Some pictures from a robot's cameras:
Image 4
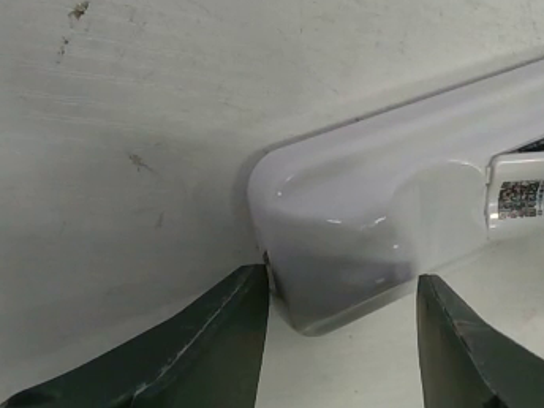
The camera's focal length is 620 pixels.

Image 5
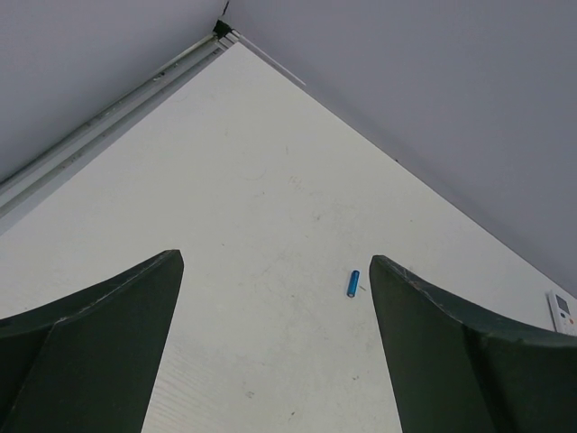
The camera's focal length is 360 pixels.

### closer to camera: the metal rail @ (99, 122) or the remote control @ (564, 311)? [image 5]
the metal rail

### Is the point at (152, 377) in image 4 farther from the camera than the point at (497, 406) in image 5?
yes

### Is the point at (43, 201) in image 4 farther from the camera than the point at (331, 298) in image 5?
no

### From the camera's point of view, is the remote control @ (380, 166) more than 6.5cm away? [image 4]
yes

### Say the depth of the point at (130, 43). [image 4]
~12.7cm

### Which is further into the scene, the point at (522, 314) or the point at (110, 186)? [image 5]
the point at (522, 314)

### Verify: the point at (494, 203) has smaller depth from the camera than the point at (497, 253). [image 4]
yes

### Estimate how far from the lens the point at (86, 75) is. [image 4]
~12.6cm

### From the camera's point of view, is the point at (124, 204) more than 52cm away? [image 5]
no

